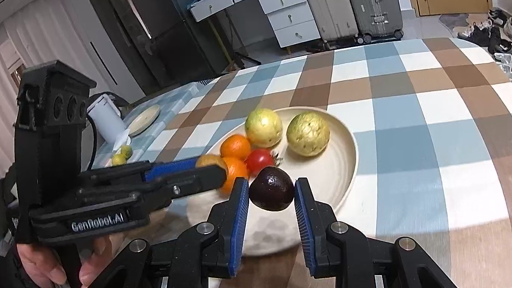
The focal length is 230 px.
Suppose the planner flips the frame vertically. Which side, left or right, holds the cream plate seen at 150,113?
left
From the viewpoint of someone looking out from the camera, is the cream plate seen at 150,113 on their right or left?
left
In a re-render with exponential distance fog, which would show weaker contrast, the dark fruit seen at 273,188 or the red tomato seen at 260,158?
the red tomato
